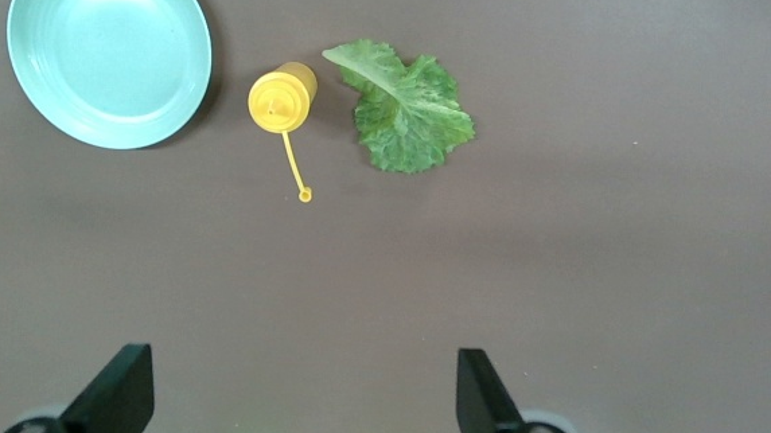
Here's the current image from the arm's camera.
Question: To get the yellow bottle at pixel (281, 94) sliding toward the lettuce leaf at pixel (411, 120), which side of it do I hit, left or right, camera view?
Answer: Left

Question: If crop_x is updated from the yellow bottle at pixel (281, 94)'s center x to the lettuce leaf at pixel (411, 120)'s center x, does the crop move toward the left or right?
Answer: Right

